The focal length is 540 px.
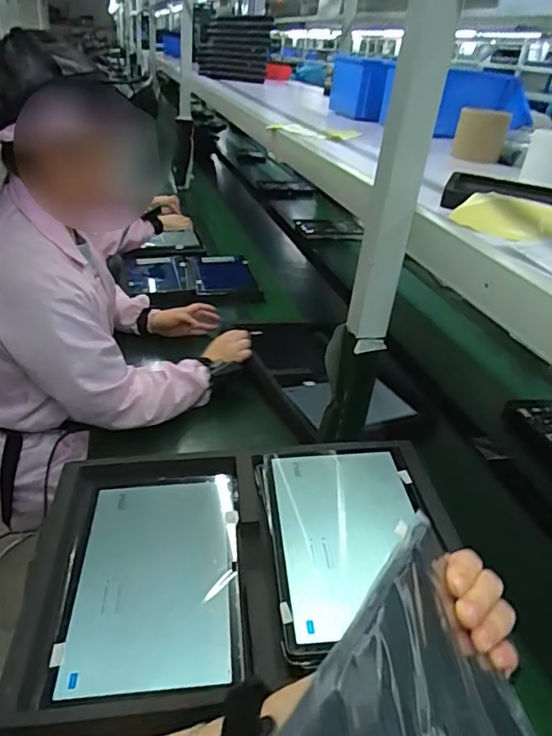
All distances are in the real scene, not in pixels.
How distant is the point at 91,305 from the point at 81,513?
15.62 inches

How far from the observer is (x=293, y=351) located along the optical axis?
1.329 meters

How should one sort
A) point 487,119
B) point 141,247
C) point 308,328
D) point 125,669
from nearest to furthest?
1. point 125,669
2. point 487,119
3. point 308,328
4. point 141,247

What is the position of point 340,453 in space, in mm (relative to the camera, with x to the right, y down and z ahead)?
(80, 107, 675)

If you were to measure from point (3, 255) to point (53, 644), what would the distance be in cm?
63.0

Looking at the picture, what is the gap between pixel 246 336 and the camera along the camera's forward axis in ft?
3.779

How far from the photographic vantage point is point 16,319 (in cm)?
87.0

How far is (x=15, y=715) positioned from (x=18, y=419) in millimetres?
676

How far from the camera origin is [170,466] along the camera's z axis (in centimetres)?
65.9

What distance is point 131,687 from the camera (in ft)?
1.477

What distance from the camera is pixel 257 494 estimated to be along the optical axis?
644mm

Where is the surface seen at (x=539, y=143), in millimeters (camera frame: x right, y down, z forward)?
(445, -380, 924)

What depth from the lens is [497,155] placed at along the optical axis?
1.100 meters

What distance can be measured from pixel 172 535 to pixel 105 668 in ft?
0.492

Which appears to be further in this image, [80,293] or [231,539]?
[80,293]

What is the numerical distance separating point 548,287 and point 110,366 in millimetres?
687

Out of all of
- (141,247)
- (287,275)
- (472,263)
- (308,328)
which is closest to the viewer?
(472,263)

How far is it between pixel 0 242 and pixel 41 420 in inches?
13.04

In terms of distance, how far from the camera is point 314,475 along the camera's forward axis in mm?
651

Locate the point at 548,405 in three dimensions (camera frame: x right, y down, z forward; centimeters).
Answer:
(59.9, 8.4, 119.7)

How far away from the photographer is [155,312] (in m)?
1.271

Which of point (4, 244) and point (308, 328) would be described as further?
point (308, 328)

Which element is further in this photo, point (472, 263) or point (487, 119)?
point (487, 119)
